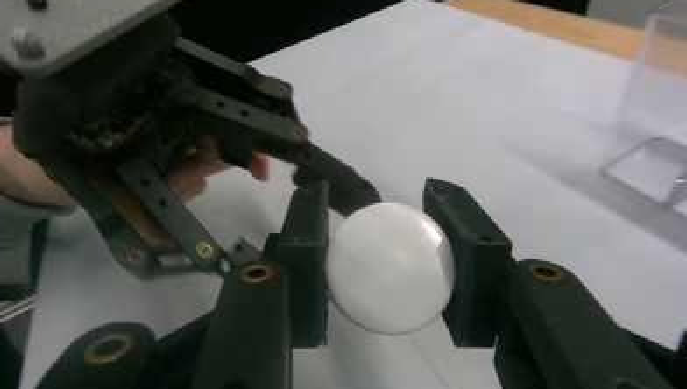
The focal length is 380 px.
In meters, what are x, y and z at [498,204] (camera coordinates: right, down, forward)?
(0.099, 0.006, 0.243)

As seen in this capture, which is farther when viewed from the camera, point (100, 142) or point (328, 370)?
point (328, 370)

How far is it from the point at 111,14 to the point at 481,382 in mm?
199

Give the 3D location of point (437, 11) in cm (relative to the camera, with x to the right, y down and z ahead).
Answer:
(12.1, -23.6, 48.7)

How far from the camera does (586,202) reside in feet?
0.757

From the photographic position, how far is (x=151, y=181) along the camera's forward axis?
0.463ft

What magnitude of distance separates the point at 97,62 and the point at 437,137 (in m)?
0.240

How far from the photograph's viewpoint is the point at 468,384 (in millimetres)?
172

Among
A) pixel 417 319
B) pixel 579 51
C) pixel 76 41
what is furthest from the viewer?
pixel 579 51

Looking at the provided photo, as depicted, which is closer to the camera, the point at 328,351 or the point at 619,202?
the point at 328,351

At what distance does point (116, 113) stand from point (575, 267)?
9.02 inches

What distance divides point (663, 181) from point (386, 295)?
8.53 inches

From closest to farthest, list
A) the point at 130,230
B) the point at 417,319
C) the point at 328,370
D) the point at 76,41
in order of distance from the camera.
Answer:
the point at 417,319
the point at 76,41
the point at 130,230
the point at 328,370

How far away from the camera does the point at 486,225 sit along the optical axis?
0.082 metres

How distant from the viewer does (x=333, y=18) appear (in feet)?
3.030

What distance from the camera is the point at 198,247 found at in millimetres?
138

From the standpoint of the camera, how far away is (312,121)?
36.4cm

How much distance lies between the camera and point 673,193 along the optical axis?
21.0 cm

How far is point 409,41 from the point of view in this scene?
444mm

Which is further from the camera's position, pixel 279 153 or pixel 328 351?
pixel 328 351

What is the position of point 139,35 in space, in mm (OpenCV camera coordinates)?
(-72, -56, 132)

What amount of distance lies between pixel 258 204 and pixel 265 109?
138mm

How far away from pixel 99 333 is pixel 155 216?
84 mm
